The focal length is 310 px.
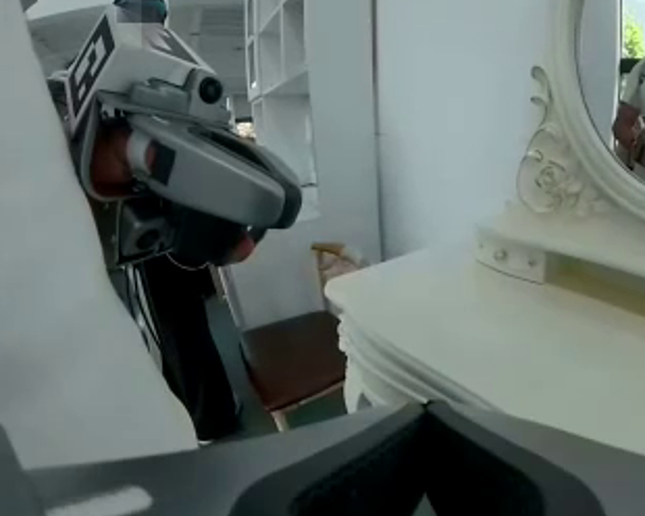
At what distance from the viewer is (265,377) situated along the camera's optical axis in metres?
0.939

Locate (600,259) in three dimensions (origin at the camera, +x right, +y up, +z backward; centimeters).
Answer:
(42.9, -0.2, -36.5)

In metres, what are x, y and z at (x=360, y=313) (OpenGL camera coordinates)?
(0.062, -0.093, -0.526)

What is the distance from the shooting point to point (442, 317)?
1.540 feet

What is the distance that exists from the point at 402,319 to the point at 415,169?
0.663 m

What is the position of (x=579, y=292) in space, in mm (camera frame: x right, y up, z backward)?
(457, -66, -440)

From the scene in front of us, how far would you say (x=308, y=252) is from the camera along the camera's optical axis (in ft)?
3.866

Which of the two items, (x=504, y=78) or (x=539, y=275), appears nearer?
(x=539, y=275)

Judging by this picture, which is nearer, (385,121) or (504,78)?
(504,78)

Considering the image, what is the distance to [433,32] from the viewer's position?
75.4 cm

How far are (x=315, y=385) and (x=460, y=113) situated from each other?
85.1 centimetres

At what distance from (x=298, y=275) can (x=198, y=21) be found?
2610mm

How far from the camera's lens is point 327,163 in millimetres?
1116

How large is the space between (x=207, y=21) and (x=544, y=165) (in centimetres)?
305.2

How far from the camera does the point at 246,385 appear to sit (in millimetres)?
1494

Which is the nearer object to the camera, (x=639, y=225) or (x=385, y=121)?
(x=639, y=225)

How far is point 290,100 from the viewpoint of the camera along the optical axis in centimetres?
160.8

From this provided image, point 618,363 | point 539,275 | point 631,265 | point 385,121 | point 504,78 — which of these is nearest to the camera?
point 618,363

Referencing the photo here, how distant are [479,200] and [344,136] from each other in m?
0.570

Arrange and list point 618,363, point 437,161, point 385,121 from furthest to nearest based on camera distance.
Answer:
point 385,121 > point 437,161 > point 618,363

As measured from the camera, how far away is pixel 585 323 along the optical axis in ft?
1.192

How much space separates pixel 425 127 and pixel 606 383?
2.780 feet

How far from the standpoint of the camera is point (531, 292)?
475 mm
